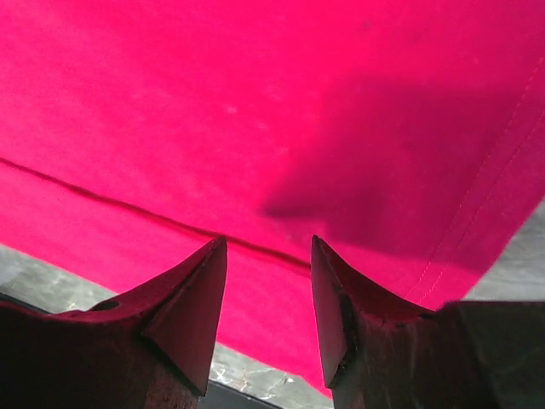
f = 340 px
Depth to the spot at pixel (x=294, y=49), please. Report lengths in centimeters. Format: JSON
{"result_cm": 11}

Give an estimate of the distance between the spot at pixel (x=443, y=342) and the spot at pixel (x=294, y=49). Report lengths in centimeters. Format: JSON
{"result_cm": 10}

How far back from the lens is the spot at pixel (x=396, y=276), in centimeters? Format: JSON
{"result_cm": 15}

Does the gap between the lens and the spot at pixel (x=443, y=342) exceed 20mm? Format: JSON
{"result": true}

